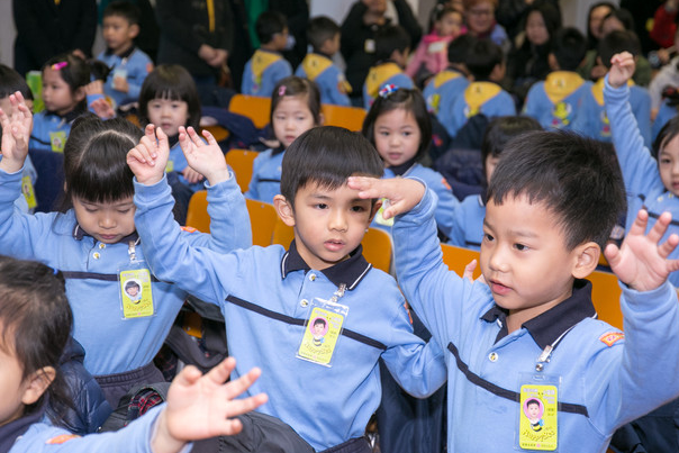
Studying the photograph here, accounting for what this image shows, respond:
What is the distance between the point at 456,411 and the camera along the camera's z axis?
1.86 meters

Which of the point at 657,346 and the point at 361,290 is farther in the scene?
the point at 361,290

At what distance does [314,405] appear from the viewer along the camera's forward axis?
7.00 ft

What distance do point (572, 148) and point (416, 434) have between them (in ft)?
3.99

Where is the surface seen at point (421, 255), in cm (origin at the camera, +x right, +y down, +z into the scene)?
(21, 8, 202)

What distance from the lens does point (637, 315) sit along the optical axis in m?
1.40

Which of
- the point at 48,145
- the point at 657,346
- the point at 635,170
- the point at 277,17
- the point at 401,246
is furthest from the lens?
the point at 277,17

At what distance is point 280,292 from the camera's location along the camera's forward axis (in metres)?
2.20

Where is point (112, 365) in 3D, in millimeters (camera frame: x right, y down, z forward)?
(-731, 450, 2501)

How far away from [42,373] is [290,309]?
0.82m

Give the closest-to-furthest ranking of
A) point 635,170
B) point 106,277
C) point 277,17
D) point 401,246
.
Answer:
1. point 401,246
2. point 106,277
3. point 635,170
4. point 277,17

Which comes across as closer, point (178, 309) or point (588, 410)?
point (588, 410)

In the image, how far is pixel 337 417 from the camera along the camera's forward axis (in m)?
2.14

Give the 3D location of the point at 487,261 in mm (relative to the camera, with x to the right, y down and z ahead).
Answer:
(333, 79, 1760)

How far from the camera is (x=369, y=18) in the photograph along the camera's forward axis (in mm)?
8107

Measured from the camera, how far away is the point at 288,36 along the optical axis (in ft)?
26.5

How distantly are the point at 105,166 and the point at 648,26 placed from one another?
28.5 ft

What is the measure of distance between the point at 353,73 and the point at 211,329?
571 cm

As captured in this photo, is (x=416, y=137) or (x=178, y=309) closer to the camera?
(x=178, y=309)

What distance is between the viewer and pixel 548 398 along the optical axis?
1.68 metres

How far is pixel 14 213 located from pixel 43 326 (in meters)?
1.21

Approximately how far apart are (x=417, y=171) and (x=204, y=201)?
1.18m

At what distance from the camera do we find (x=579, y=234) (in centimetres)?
175
